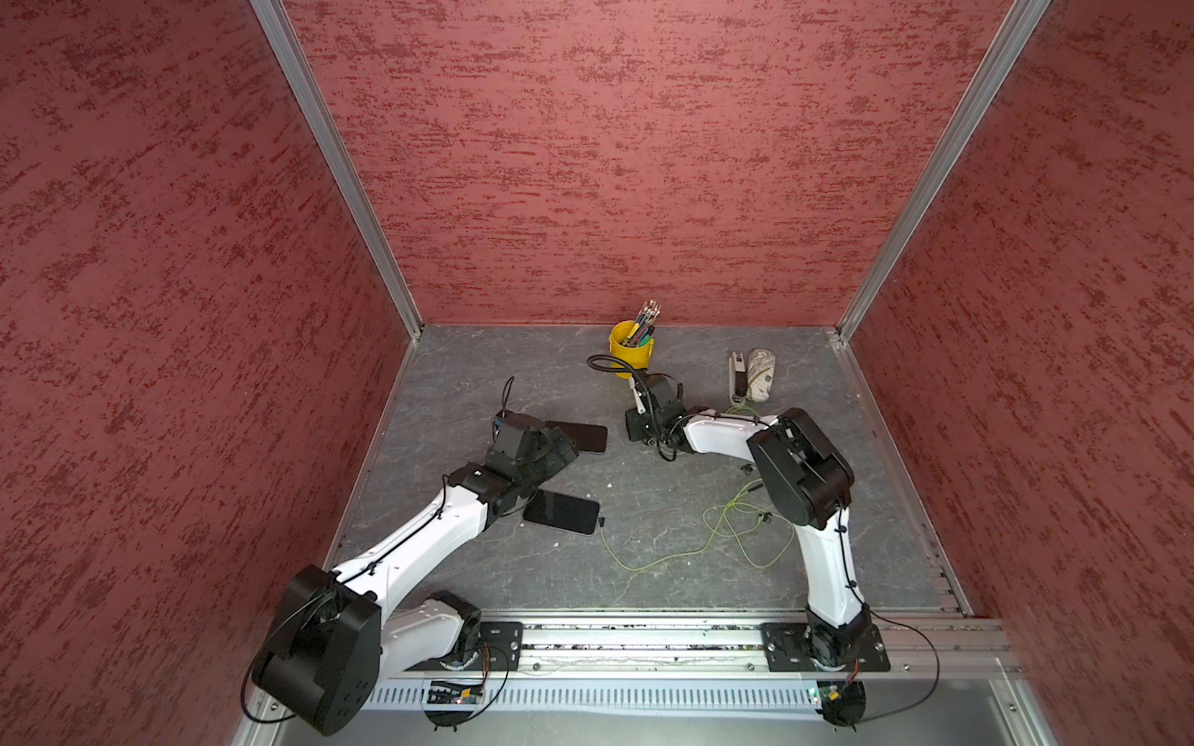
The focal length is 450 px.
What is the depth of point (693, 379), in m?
1.137
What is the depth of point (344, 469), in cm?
95.4
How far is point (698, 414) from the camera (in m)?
0.745
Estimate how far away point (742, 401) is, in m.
1.079
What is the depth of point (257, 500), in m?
0.716
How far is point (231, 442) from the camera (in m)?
0.665
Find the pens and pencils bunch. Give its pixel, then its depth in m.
(641, 332), 1.051 m
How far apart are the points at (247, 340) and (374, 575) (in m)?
0.479
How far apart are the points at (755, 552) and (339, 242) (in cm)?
104.6
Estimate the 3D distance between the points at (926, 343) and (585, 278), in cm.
78.5
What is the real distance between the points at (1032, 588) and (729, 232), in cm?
83.9
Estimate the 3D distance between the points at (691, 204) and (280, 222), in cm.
77.3
